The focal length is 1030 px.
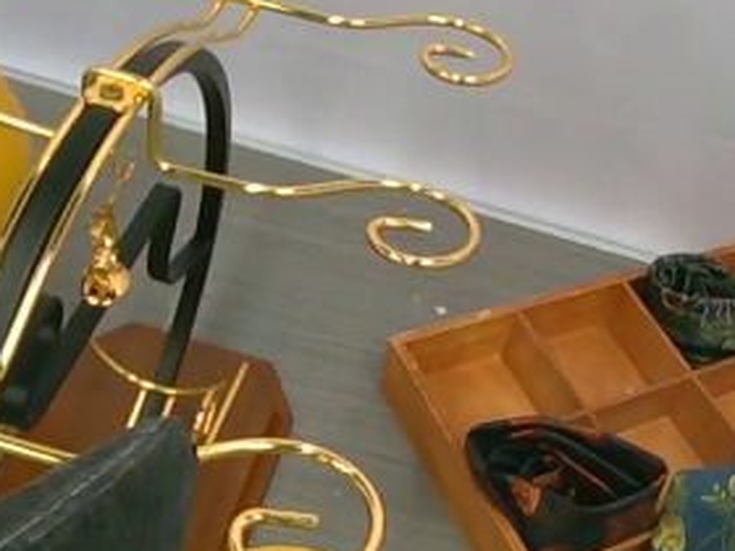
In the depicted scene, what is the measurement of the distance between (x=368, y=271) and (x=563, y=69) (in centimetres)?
19.3

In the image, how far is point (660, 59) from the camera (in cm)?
68.1

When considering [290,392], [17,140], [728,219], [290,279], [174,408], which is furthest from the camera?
[728,219]

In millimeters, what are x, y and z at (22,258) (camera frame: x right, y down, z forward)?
(-100, -5, 314)

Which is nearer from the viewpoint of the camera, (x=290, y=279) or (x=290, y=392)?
(x=290, y=392)

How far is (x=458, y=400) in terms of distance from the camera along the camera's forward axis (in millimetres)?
643

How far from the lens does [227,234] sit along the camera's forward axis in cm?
71.8

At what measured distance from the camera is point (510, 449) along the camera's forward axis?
561mm

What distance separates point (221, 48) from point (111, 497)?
26.45 inches

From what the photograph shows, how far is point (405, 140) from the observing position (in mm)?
780

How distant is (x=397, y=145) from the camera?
78.3cm

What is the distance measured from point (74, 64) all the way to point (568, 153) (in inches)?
14.76

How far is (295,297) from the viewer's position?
68.8 cm

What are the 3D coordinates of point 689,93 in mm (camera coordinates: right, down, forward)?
(221, -125, 693)

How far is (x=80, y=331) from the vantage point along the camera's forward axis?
371mm

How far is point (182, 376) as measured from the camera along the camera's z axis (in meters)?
0.615

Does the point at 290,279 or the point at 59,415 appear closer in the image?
the point at 59,415

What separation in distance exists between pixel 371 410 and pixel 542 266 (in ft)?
0.619

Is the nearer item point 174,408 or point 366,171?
point 174,408

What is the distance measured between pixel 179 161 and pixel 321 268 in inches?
5.50

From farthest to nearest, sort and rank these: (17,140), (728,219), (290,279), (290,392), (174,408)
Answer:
(728,219) → (290,279) → (290,392) → (174,408) → (17,140)

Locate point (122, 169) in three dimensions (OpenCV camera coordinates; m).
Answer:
(-0.082, -0.036, 0.362)

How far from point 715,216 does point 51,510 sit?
0.714 metres
